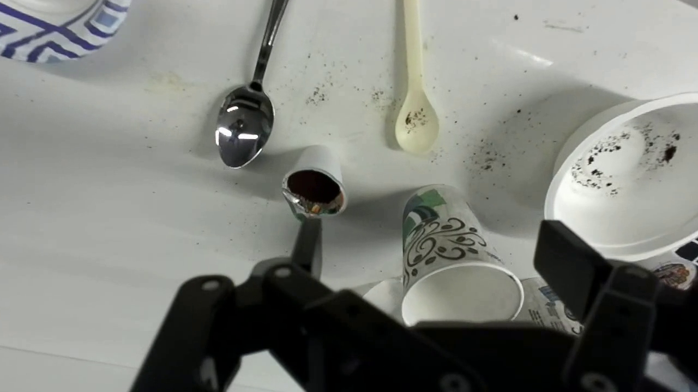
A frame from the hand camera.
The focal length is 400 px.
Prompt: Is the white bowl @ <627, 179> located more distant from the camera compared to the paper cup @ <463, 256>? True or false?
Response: true

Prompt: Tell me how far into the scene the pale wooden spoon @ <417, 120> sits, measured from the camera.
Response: about 32.4 centimetres

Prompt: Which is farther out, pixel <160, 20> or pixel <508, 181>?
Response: pixel <508, 181>

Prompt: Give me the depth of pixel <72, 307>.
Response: about 45.3 centimetres

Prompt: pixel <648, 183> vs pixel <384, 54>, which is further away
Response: pixel <648, 183>

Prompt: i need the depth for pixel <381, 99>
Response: about 31.5 centimetres

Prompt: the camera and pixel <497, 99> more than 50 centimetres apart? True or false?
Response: false

